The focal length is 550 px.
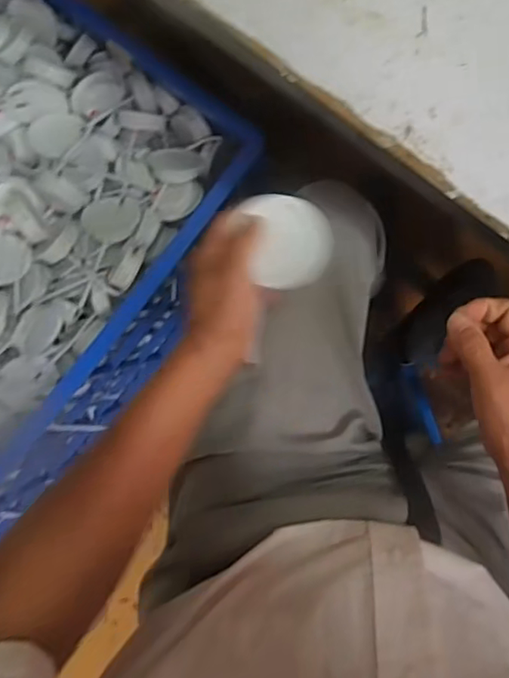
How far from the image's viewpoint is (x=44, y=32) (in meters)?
0.78

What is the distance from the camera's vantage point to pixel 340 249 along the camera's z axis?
1.767 feet

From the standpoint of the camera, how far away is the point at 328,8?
15.86 inches

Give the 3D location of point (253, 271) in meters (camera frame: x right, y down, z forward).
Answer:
(0.004, -0.055, 0.426)

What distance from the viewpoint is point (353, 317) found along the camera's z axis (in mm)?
569

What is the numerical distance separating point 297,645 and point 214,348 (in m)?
0.19

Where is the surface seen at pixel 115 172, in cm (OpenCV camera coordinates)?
(-18.2, -24.0, 79.8)

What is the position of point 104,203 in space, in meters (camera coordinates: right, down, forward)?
(-0.196, -0.198, 0.806)

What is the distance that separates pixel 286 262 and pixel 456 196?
0.14m

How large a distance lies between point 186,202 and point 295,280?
1.357ft

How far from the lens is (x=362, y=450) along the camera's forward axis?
517 millimetres

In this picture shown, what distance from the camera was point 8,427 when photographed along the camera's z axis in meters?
0.86

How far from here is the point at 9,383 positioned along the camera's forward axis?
2.769ft

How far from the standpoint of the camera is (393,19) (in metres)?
0.40

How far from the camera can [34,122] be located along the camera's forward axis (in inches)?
31.40
